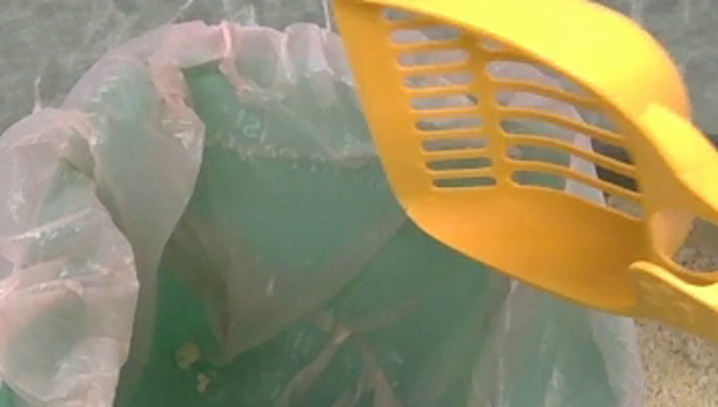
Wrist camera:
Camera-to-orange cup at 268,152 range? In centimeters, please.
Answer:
I can't answer that: there isn't an orange cup in the photo.
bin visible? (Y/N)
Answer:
Y
